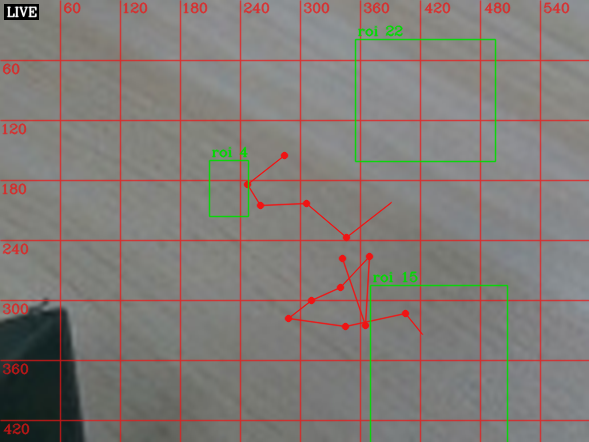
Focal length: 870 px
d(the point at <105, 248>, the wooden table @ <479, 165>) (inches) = 2.0
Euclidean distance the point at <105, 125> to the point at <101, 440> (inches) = 1.8
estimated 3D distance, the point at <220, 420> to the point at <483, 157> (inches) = 1.9
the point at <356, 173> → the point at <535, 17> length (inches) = 1.5
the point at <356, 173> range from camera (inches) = 4.6
